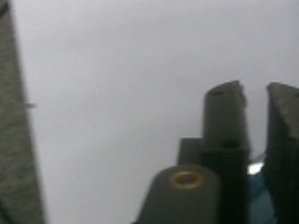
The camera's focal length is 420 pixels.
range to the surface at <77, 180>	20.7 centimetres
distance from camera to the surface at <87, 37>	23.8 centimetres
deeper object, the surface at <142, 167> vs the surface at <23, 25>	the surface at <23, 25>
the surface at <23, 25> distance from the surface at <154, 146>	9.9 centimetres
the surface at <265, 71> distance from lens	22.8 centimetres
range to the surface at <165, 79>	22.7 centimetres
